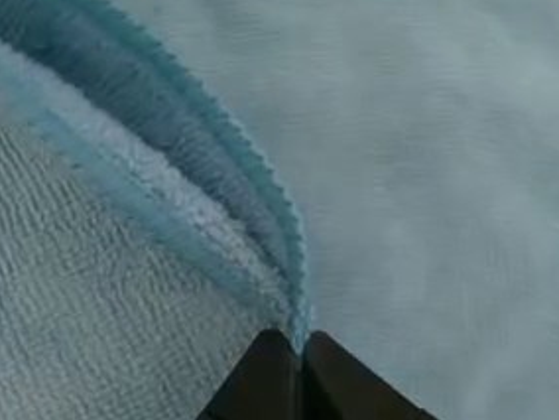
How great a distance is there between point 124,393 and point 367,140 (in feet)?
0.246

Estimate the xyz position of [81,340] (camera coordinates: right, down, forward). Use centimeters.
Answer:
(-4.1, 2.7, 12.9)

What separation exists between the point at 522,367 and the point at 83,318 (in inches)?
3.79

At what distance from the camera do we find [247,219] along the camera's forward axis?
13.4cm

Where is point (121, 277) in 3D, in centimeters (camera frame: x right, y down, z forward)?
(-3.3, 1.4, 13.1)

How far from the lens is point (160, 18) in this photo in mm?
141

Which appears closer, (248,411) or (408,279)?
(248,411)

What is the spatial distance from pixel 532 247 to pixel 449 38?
0.050 metres

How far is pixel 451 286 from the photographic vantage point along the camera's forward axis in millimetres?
143

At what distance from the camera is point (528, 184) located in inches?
5.78

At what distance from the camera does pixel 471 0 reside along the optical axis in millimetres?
149

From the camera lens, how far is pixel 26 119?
131 mm

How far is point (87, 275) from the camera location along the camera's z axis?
0.130 metres

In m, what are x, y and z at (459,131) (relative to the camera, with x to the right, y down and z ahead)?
(0.040, -0.017, 0.146)

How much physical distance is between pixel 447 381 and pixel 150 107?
8.8 centimetres

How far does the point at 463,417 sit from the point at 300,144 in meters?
0.070

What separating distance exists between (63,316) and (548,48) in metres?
0.122

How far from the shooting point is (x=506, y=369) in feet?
0.469

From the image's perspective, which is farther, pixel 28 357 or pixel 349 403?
pixel 28 357

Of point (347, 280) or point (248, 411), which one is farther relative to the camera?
point (347, 280)

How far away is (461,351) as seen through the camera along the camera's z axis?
142 mm
